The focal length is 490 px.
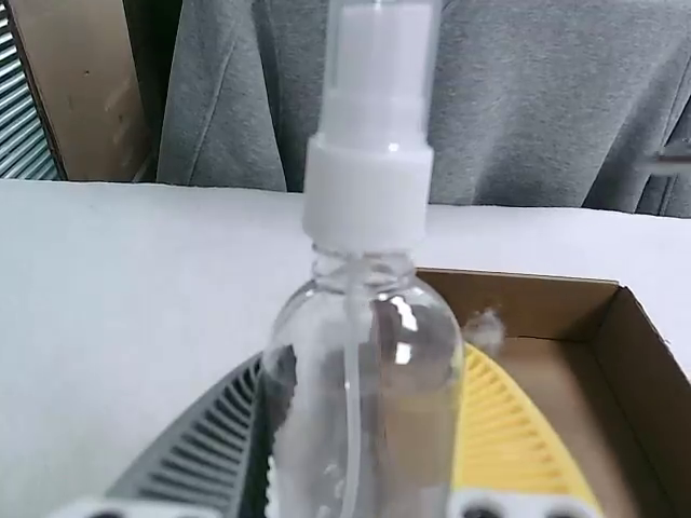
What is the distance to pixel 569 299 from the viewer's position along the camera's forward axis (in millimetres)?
301

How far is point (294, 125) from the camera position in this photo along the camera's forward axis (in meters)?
0.444

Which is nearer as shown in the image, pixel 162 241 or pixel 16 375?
pixel 16 375

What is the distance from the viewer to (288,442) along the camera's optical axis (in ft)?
0.315

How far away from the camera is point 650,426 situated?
0.257m

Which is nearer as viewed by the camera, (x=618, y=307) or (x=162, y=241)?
(x=618, y=307)

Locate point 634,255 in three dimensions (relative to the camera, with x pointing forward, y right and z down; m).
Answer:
(0.409, 0.241, -0.004)

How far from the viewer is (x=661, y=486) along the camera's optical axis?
248mm

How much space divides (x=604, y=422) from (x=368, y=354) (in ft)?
0.808

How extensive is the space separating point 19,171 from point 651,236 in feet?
2.713

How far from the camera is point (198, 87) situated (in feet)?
1.383

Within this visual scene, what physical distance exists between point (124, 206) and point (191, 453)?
1.170 feet

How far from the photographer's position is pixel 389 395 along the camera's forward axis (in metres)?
0.087

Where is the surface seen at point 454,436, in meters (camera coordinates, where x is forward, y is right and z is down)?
(0.093, 0.021, 0.034)

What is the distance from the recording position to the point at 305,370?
0.092 m

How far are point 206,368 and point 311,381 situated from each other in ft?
0.692

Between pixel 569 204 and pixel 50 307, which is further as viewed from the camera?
pixel 569 204

